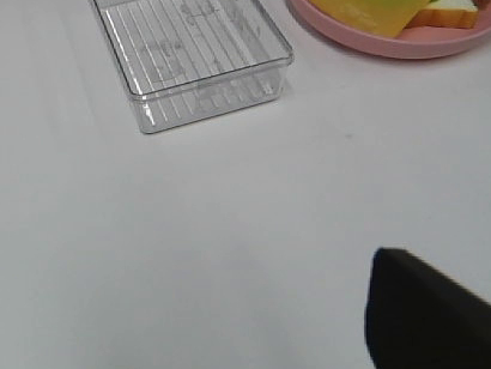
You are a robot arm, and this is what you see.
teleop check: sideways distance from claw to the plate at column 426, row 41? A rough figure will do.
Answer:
Right 22 cm
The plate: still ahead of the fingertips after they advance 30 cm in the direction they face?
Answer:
Yes
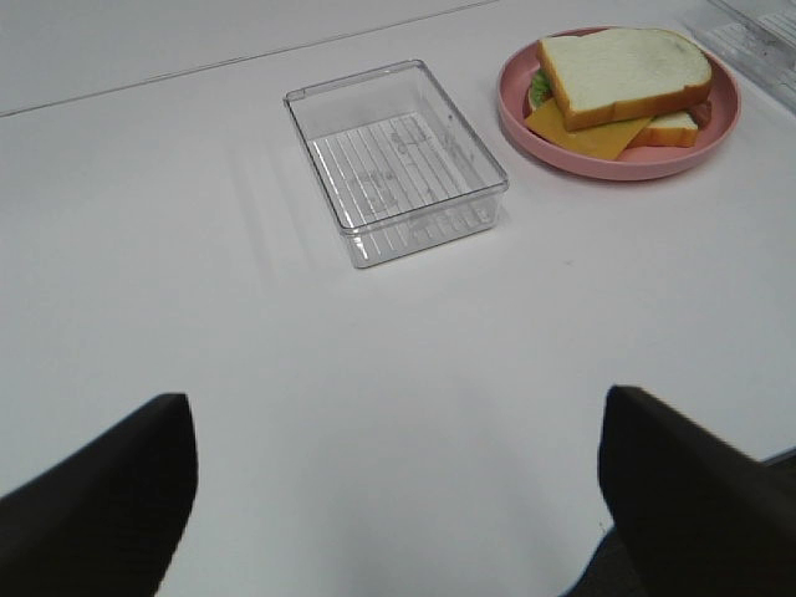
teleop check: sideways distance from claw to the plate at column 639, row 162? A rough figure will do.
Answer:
Right 20 cm
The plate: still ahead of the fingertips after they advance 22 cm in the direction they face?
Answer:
Yes
